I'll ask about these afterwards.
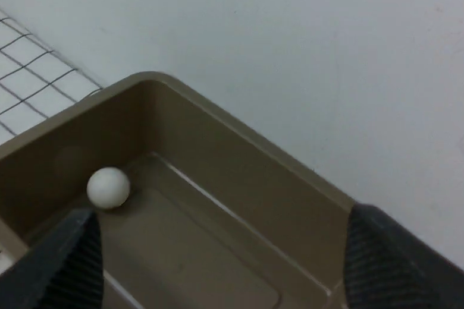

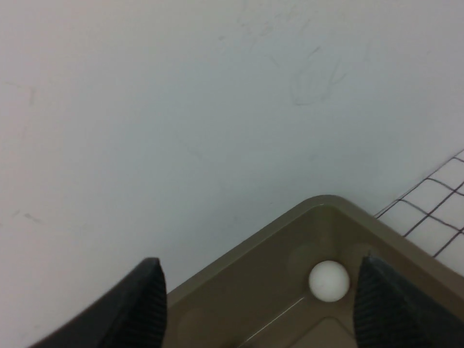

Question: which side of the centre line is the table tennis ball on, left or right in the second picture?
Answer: Right

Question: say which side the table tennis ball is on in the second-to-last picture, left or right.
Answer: Left

